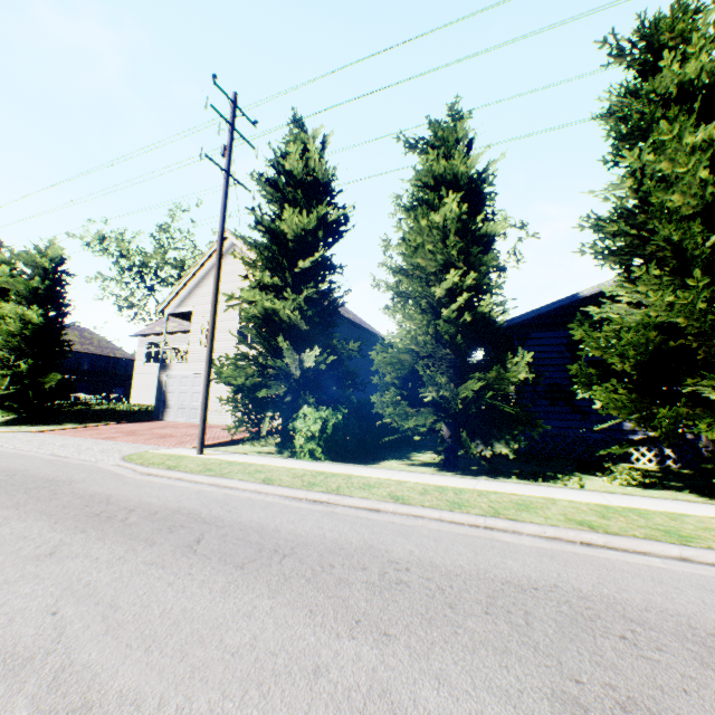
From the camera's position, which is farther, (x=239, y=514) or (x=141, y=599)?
(x=239, y=514)

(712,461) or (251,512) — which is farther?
(712,461)

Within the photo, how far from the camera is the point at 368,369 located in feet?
87.2

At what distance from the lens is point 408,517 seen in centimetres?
524

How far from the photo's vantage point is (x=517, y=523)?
4.75m

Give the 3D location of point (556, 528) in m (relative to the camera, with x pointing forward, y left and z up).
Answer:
(4.56, -2.55, -2.19)

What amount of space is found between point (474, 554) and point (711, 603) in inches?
76.2

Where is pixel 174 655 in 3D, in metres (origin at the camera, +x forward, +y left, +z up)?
(2.16, 1.10, -1.80)

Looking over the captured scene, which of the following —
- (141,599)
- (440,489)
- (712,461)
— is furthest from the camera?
(712,461)

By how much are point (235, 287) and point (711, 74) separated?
19.7m

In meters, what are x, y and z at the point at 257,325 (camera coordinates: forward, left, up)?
(12.16, 3.40, 1.08)

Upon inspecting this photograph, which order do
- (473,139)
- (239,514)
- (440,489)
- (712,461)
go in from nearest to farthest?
(239,514)
(440,489)
(712,461)
(473,139)

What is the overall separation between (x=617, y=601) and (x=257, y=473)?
6.43 m

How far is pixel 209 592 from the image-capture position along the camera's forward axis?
2.90 m

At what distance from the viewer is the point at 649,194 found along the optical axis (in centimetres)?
803

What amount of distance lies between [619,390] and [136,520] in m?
9.23

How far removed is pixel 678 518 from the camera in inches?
206

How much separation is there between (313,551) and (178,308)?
72.5 feet

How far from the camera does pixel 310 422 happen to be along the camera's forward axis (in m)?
9.87

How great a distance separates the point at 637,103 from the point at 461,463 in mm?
10106

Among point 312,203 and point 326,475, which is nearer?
point 326,475

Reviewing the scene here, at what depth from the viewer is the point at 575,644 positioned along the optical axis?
2408 millimetres

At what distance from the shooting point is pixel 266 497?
6.11m
